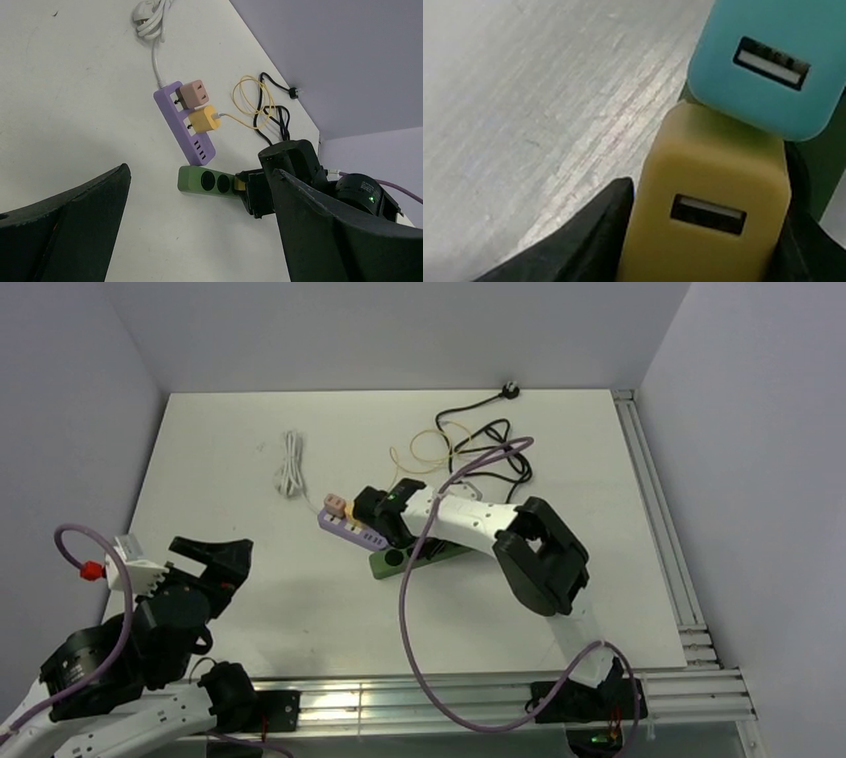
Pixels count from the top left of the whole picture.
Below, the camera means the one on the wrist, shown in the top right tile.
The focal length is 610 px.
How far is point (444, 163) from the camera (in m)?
0.17
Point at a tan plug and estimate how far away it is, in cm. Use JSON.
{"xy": [704, 219], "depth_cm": 10.6}
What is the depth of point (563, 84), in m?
0.17
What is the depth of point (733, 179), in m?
0.10
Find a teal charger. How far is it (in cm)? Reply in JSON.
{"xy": [795, 5], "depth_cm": 9.2}
